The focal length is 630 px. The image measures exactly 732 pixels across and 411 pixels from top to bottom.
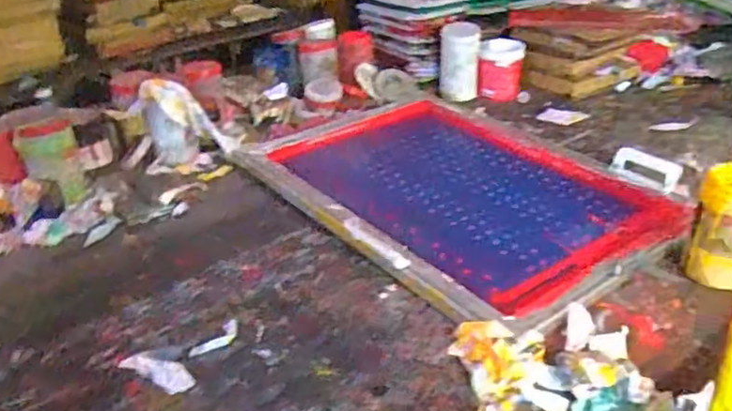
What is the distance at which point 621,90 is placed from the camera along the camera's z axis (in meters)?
1.80

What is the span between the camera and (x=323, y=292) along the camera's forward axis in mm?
976

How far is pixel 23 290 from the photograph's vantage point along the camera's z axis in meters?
1.02

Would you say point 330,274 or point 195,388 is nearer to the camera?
point 195,388

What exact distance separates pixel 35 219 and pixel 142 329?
39.3 centimetres

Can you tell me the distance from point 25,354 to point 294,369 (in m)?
0.39

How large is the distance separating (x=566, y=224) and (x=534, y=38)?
0.79 meters

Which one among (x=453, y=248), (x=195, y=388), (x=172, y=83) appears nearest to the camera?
(x=195, y=388)

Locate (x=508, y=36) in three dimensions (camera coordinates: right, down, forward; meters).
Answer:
(0.402, -0.477, 1.795)

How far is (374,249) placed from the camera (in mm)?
1030

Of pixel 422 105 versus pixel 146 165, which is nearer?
pixel 146 165

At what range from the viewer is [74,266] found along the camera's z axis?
42.25 inches

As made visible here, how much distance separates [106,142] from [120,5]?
853mm

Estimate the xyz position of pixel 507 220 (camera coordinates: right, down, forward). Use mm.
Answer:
(253, 26, 1134)

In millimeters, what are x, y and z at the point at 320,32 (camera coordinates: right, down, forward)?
(-129, -495, 1813)

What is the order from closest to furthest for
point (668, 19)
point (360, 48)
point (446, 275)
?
point (446, 275), point (360, 48), point (668, 19)

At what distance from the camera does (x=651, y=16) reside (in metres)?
2.18

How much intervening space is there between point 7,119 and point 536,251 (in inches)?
40.42

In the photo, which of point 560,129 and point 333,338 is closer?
point 333,338

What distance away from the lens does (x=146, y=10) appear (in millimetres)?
2089

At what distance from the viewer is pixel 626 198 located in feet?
3.97

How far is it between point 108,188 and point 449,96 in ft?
3.06

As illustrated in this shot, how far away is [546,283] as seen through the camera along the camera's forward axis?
96.4cm
